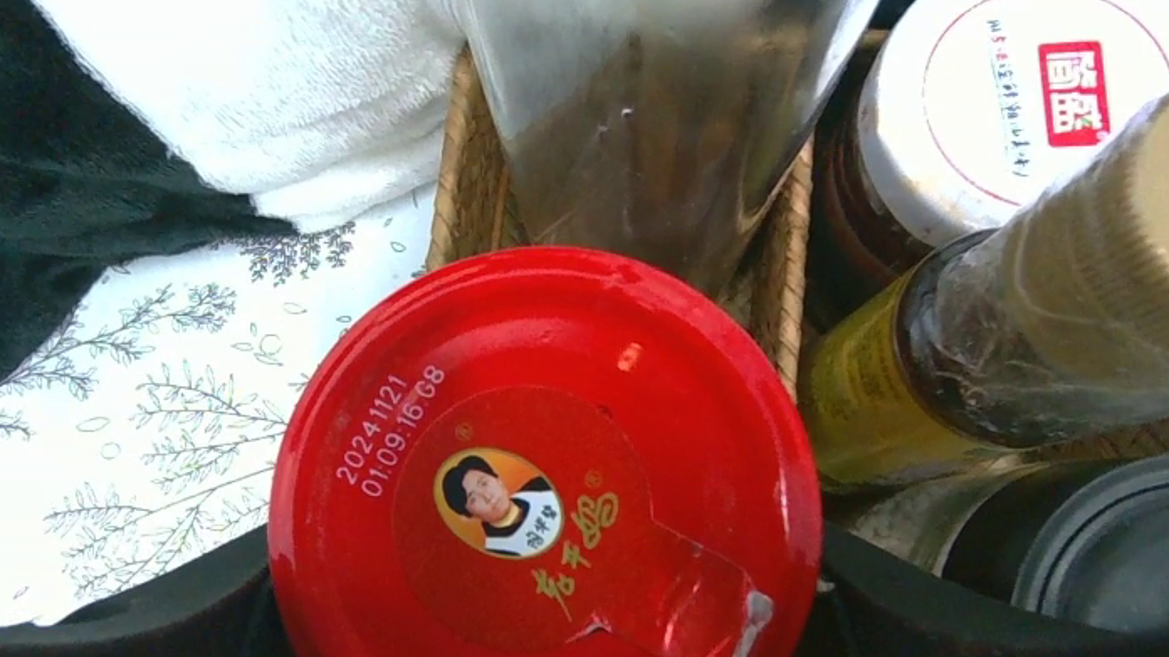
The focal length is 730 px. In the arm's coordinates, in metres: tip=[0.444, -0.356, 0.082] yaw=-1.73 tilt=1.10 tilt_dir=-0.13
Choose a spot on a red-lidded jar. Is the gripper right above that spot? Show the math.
Red-lidded jar: pixel (543, 509)
Where the gripper would land: (558, 473)
Offset right in the picture ≈ 0.003 m
Offset up in the picture ≈ -0.011 m
Picture right, in the arm's axes = (cos(yaw), sin(yaw)) = (cos(-1.73), sin(-1.73)) = (-0.159, -0.987)
Picture up, in the arm's axes = (-sin(yaw), cos(yaw)) = (0.987, -0.159)
Move = offset right × picture right + offset up × picture up = 0.003 × (-0.159, -0.987) + (-0.011) × (0.987, -0.159) = (-0.011, -0.001) m
Goal = tip + move = (0.444, -0.356) + (-0.011, -0.001) = (0.433, -0.357) m
Length of the move = √((-0.011)² + (-0.001)²) = 0.011 m
Lined up (within 0.02 m)? 0.011 < 0.02, so yes
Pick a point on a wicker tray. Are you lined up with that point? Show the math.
Wicker tray: pixel (467, 190)
Where the gripper would land: (558, 473)
Offset right in the picture ≈ -0.025 m
Offset up in the picture ≈ 0.073 m
Picture right, in the arm's axes = (cos(yaw), sin(yaw)) = (cos(-1.73), sin(-1.73)) = (-0.159, -0.987)
Picture up, in the arm's axes = (-sin(yaw), cos(yaw)) = (0.987, -0.159)
Move = offset right × picture right + offset up × picture up = -0.025 × (-0.159, -0.987) + 0.073 × (0.987, -0.159) = (0.076, 0.013) m
Goal = tip + move = (0.444, -0.356) + (0.076, 0.013) = (0.520, -0.343) m
Length of the move = √(0.076² + 0.013²) = 0.077 m
Lined up (within 0.02 m)? 0.077 ≥ 0.02, so no
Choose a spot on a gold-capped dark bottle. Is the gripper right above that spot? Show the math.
Gold-capped dark bottle: pixel (1095, 291)
Where the gripper would land: (558, 473)
Offset right in the picture ≈ 0.062 m
Offset up in the picture ≈ 0.011 m
Picture right, in the arm's axes = (cos(yaw), sin(yaw)) = (cos(-1.73), sin(-1.73)) = (-0.159, -0.987)
Picture up, in the arm's axes = (-sin(yaw), cos(yaw)) = (0.987, -0.159)
Move = offset right × picture right + offset up × picture up = 0.062 × (-0.159, -0.987) + 0.011 × (0.987, -0.159) = (0.001, -0.063) m
Goal = tip + move = (0.444, -0.356) + (0.001, -0.063) = (0.445, -0.419) m
Length of the move = √(0.001² + (-0.063)²) = 0.063 m
Lined up (within 0.02 m)? 0.063 ≥ 0.02, so no
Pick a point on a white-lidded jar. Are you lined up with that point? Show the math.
White-lidded jar: pixel (1030, 89)
Where the gripper would land: (558, 473)
Offset right in the picture ≈ 0.088 m
Offset up in the picture ≈ 0.067 m
Picture right, in the arm's axes = (cos(yaw), sin(yaw)) = (cos(-1.73), sin(-1.73)) = (-0.159, -0.987)
Picture up, in the arm's axes = (-sin(yaw), cos(yaw)) = (0.987, -0.159)
Move = offset right × picture right + offset up × picture up = 0.088 × (-0.159, -0.987) + 0.067 × (0.987, -0.159) = (0.052, -0.098) m
Goal = tip + move = (0.444, -0.356) + (0.052, -0.098) = (0.496, -0.454) m
Length of the move = √(0.052² + (-0.098)²) = 0.111 m
Lined up (within 0.02 m)? 0.111 ≥ 0.02, so no
